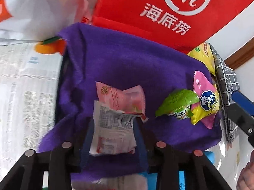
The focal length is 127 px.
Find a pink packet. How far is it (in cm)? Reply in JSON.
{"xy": [121, 95], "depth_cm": 15.7}
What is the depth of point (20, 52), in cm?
16.2
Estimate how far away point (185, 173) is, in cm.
5.9
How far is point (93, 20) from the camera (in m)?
0.187
